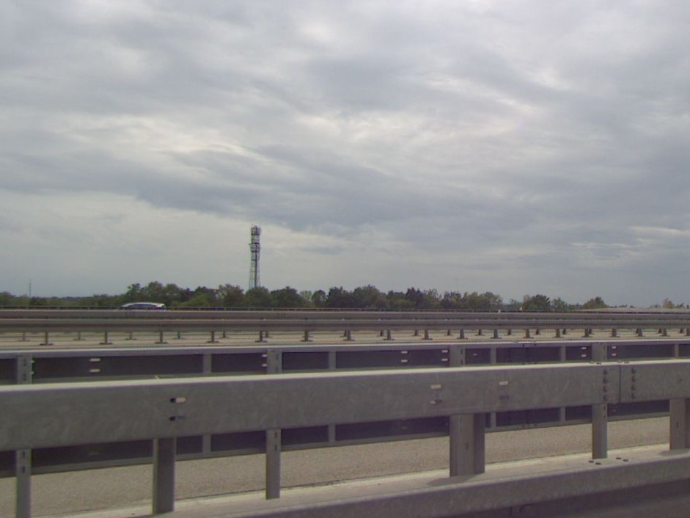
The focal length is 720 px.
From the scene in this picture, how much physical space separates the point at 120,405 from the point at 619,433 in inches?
243

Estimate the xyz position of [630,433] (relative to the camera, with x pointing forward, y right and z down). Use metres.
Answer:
(7.51, 3.14, 1.85)

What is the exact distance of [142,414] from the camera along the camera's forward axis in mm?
9053

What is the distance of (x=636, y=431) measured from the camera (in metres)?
7.62

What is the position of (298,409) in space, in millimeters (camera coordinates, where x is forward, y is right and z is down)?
(9270, -561, 1830)

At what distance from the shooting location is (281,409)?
9.16 meters

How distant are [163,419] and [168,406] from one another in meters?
0.59

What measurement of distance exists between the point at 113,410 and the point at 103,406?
0.89ft

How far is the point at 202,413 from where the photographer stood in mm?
9051

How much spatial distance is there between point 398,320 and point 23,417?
14.7 metres

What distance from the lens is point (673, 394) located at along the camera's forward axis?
361 cm

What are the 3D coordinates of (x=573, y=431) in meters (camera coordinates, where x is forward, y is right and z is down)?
(7.68, 2.54, 1.85)

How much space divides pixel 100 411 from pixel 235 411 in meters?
1.62

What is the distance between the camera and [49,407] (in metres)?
9.50

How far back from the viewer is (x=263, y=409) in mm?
9407

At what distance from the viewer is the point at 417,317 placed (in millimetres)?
22756

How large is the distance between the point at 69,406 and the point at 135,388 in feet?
25.7

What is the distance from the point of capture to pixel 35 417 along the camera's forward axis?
8789mm
